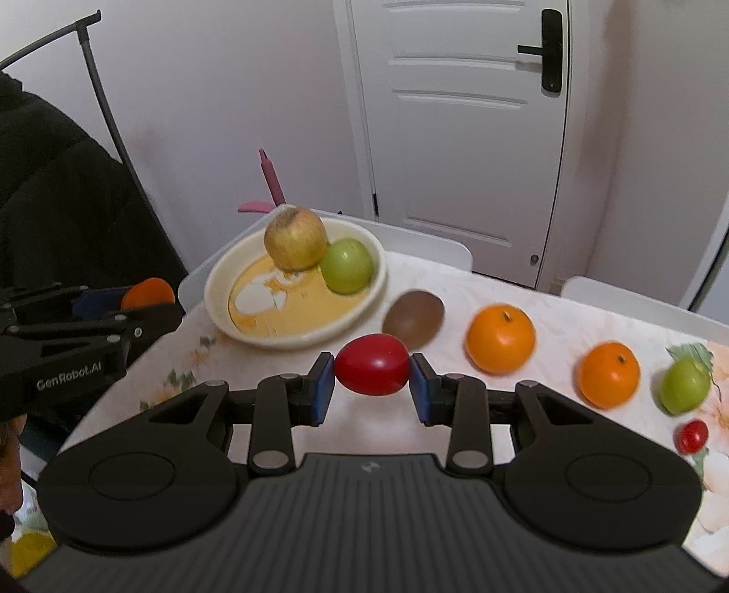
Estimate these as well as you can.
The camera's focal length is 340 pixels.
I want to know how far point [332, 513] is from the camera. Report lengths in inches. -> 2 in
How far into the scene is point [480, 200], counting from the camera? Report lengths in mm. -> 1248 mm
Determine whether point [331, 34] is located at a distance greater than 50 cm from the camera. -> yep
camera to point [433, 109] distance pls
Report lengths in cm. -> 111 cm
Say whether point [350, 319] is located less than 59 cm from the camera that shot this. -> yep
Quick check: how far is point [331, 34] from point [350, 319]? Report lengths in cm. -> 122 cm
